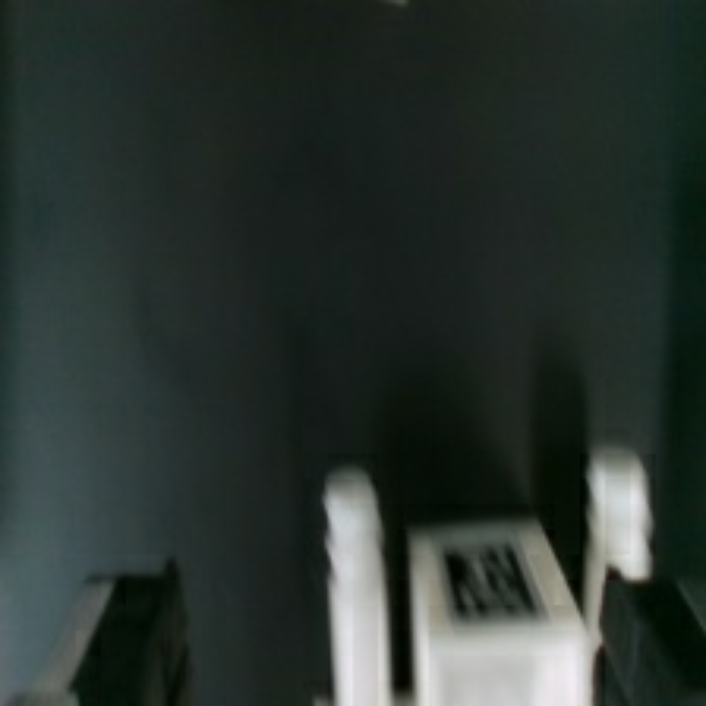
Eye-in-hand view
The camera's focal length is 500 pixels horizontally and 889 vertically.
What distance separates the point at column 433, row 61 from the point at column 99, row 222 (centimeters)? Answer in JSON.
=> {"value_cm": 9.4}
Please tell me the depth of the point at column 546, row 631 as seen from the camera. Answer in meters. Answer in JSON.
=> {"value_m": 0.122}
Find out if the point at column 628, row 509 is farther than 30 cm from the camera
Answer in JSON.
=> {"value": false}
